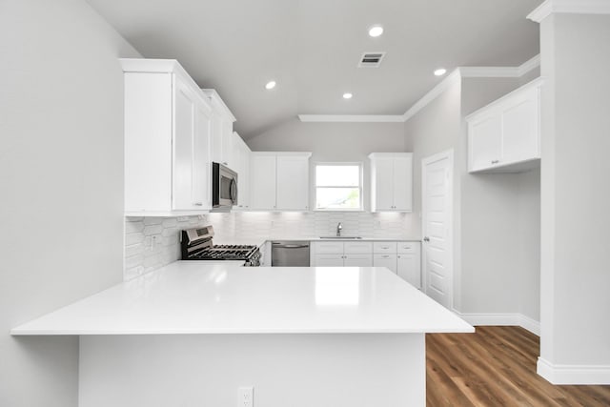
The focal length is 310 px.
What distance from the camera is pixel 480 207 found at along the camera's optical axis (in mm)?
3652

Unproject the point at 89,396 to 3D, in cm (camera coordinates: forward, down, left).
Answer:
(150, 94, 105)

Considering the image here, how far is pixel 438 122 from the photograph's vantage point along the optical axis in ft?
14.0

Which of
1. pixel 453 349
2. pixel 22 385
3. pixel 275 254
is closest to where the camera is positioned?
pixel 22 385

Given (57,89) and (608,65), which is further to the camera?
(608,65)

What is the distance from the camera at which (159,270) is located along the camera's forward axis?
7.95ft

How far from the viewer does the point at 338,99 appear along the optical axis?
468cm

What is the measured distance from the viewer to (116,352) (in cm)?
150

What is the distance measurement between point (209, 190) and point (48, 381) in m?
1.61

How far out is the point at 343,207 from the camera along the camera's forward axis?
558cm

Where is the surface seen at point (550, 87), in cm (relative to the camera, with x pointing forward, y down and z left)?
(246, -93, -195)

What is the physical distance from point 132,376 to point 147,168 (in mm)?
1135

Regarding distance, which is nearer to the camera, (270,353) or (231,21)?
(270,353)

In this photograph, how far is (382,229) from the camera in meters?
5.50

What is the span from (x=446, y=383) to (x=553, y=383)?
32.5 inches

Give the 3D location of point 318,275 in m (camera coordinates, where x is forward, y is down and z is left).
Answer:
(2.12, 0.50, -0.10)

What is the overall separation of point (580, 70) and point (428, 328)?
260cm

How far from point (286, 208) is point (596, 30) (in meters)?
4.08

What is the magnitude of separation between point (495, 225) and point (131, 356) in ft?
12.4

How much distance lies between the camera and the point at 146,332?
3.88 feet

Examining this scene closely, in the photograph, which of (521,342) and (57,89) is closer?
(57,89)

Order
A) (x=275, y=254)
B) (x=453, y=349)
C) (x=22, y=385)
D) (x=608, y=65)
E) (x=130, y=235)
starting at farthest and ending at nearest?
(x=275, y=254) > (x=453, y=349) > (x=608, y=65) > (x=130, y=235) > (x=22, y=385)

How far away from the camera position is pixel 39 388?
129 centimetres
